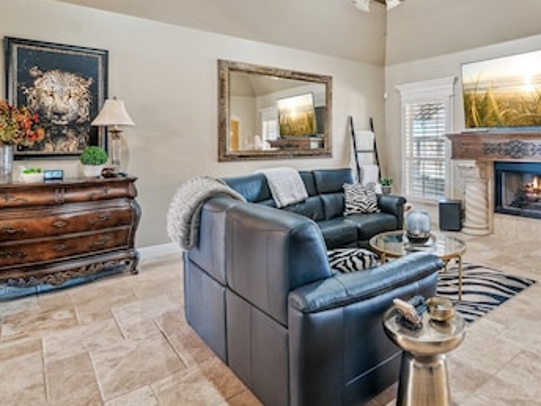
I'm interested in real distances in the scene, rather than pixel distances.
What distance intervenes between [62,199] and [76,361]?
1690 millimetres

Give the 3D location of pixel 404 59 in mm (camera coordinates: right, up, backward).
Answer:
(2338, 2492, -5976)

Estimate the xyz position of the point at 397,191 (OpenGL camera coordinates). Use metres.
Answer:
(2.36, 0.22, -6.66)

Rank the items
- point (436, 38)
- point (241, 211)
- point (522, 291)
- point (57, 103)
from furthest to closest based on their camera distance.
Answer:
point (436, 38)
point (57, 103)
point (522, 291)
point (241, 211)

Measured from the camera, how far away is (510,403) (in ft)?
6.31

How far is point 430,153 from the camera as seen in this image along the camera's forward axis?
597 cm

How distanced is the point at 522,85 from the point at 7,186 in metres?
5.66

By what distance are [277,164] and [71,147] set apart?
2486mm

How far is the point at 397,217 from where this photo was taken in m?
4.65

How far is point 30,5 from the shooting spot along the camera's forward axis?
13.6 ft

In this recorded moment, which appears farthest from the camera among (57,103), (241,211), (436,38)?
(436,38)

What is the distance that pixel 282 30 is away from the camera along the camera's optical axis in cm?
517

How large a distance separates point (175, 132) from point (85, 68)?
1124 mm

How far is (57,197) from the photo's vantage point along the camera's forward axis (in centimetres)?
403

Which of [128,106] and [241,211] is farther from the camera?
[128,106]

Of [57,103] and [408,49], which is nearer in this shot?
[57,103]

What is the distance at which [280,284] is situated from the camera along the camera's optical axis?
1814 mm

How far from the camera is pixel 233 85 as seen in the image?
206 inches

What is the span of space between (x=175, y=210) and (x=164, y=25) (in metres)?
2.94

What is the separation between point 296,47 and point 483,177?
11.1ft

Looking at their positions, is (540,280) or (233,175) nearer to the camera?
(540,280)

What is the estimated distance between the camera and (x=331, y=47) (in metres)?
5.71

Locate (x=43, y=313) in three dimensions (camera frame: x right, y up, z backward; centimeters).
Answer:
(-172, -84, -370)
